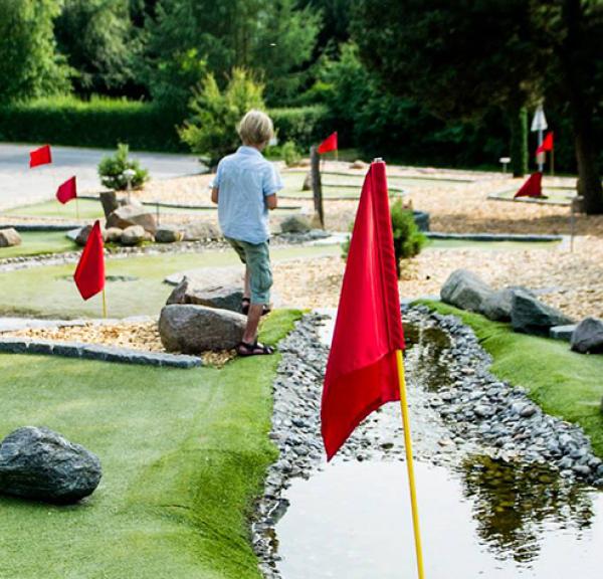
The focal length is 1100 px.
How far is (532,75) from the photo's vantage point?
19.8 m

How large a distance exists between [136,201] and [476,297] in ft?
34.9

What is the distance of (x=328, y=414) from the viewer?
450 centimetres

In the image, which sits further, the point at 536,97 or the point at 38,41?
the point at 38,41

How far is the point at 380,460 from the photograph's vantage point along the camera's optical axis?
7273 mm

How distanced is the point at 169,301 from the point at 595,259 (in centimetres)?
620

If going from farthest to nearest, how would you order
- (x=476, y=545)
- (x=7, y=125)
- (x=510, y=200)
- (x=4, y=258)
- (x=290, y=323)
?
(x=7, y=125)
(x=510, y=200)
(x=4, y=258)
(x=290, y=323)
(x=476, y=545)

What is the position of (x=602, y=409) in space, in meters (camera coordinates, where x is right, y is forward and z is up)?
(2.04, 7.45, -0.81)

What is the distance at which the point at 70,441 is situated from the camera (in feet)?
20.2

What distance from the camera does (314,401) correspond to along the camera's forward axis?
8391mm

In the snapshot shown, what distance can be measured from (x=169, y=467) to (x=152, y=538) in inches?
40.7

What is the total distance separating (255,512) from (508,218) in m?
16.2

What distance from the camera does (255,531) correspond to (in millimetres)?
5922

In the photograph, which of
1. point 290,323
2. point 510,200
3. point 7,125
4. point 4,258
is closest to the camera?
point 290,323

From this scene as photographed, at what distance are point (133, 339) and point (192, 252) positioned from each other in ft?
21.5

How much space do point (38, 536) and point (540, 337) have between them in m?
5.79

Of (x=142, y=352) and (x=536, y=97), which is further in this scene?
(x=536, y=97)

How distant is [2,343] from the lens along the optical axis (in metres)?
9.14

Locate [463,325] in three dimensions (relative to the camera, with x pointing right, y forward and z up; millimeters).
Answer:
(1604, 10844, -352)

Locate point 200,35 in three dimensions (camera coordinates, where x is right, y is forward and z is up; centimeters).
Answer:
(-427, 4641, 1073)

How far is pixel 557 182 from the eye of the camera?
29438 mm

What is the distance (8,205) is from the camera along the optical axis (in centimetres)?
2344

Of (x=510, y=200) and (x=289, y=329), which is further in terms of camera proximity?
(x=510, y=200)
